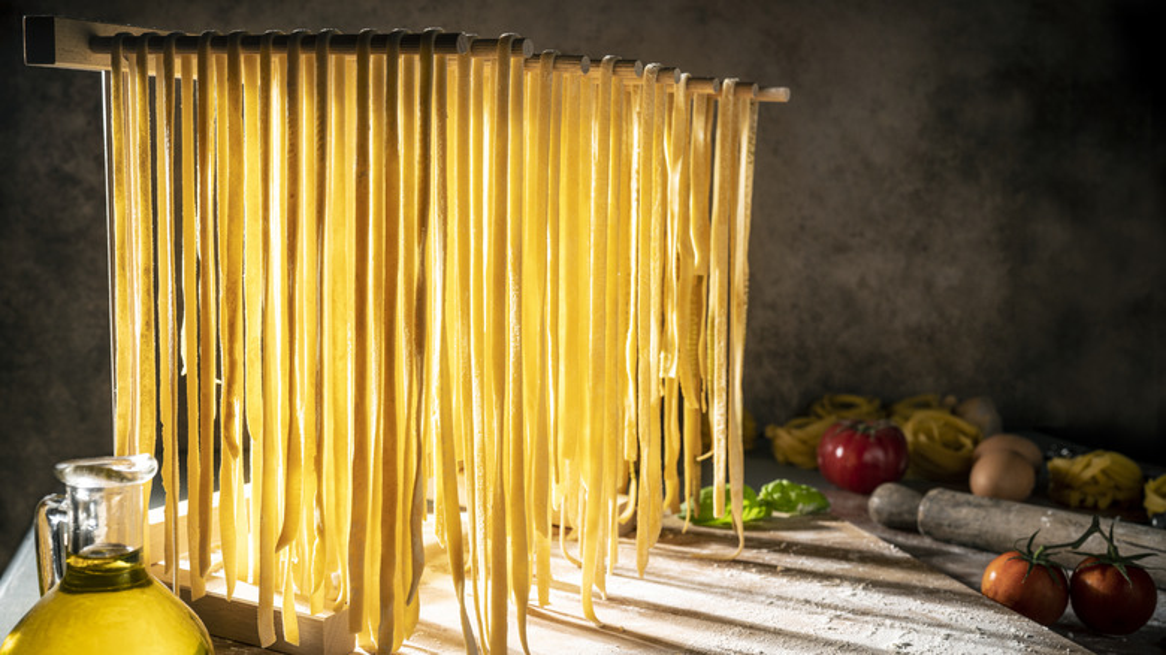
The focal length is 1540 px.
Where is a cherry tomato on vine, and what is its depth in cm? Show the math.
Location: (1027, 585)
Edges: (987, 567), (1068, 603)
Span in the image = √((1068 - 987)² + (603 - 567)²) = 89 px
Actual span ≈ 4.5 cm
Distance from the camera = focal length · actual span / span in the image = 1540 · 4.5 / 89 = 77.9 cm
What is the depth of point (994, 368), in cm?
133.6
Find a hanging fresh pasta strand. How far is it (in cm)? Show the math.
Location: (269, 364)
Edges: (265, 646), (269, 32)
Span in the image = √((269 - 265)² + (646 - 32)²) = 614 px
Actual span ≈ 26.6 cm
Distance from the camera = focal length · actual span / span in the image = 1540 · 26.6 / 614 = 66.7 cm
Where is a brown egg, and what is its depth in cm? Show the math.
Location: (1012, 446)
Edges: (979, 443), (1044, 456)
Span in the image = √((1044 - 979)² + (456 - 443)²) = 66 px
Actual span ≈ 4.7 cm
Distance from the camera = focal length · actual span / span in the image = 1540 · 4.7 / 66 = 109.7 cm
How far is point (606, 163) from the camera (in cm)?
69.5
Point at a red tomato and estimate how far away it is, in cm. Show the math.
Location: (863, 455)
Edges: (818, 456), (906, 452)
Span in the image = √((906 - 818)² + (456 - 452)²) = 88 px
Actual span ≈ 6.1 cm
Distance from the camera = focal length · actual span / span in the image = 1540 · 6.1 / 88 = 106.8 cm
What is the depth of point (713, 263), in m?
0.771
